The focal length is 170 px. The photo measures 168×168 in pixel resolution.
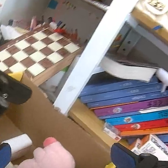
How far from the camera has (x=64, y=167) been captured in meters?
0.24

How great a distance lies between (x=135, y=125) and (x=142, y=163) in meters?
0.38

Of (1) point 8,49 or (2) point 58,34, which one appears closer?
(1) point 8,49

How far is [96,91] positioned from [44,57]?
6.62 inches

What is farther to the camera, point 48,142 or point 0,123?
point 0,123

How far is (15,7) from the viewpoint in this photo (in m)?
0.60

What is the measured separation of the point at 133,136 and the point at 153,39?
267 mm

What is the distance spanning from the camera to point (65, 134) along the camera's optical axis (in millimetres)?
287

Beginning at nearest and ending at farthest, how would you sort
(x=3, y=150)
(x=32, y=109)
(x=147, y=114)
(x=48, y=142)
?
1. (x=3, y=150)
2. (x=48, y=142)
3. (x=32, y=109)
4. (x=147, y=114)

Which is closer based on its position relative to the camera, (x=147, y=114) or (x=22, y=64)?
(x=22, y=64)

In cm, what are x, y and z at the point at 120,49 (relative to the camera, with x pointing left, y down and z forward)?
(-13.3, -12.5, 60.9)

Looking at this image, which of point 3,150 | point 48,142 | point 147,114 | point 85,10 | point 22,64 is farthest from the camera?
point 85,10

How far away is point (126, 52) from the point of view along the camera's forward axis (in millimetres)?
609

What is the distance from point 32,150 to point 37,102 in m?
0.10

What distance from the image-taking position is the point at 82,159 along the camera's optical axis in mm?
277

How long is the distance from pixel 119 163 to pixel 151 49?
0.54 m

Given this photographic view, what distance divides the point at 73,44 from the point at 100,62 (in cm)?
11.0

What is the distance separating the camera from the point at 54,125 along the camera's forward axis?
0.29 m

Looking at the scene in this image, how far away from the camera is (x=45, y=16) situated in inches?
29.30

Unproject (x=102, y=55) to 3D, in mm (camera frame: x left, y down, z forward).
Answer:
(-40, -62, 369)

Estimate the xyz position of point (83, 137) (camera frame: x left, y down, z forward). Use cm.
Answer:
(0.0, 8.6, 27.2)

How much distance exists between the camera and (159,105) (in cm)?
40.9

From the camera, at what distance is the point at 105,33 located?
1.150 feet
